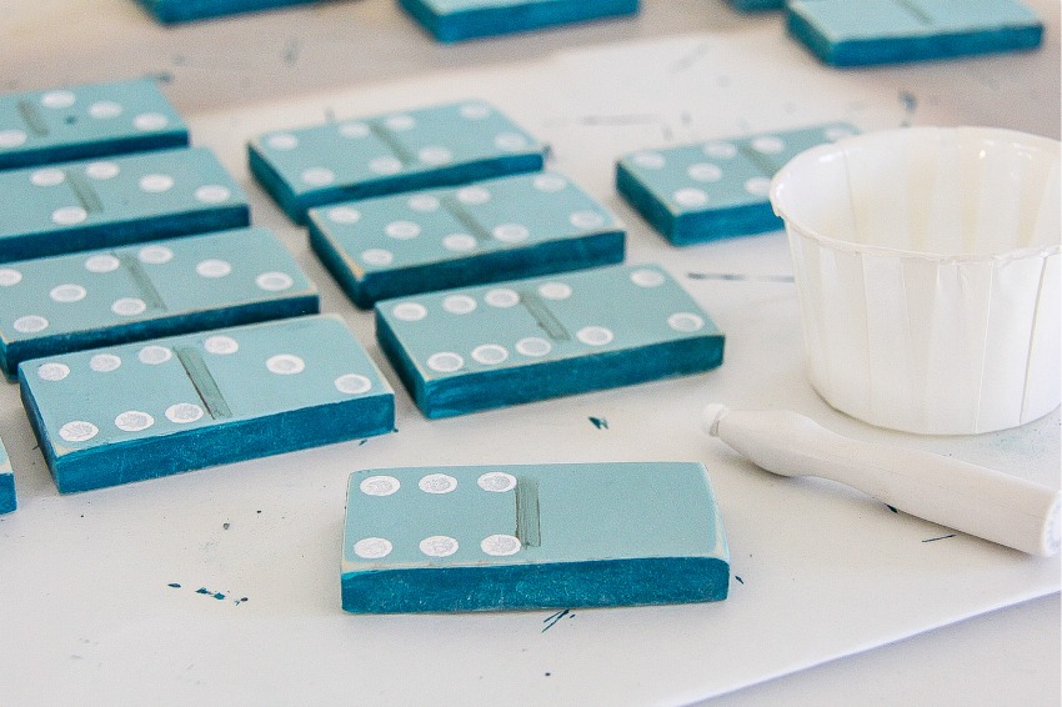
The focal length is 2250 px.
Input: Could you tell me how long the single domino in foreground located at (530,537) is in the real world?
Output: About 5.0 cm
